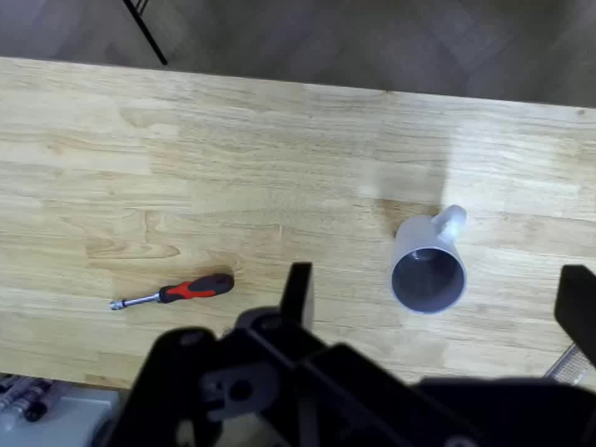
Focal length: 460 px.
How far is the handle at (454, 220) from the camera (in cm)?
51.4
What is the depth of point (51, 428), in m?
1.231
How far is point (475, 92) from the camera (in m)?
1.231
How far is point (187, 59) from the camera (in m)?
1.268
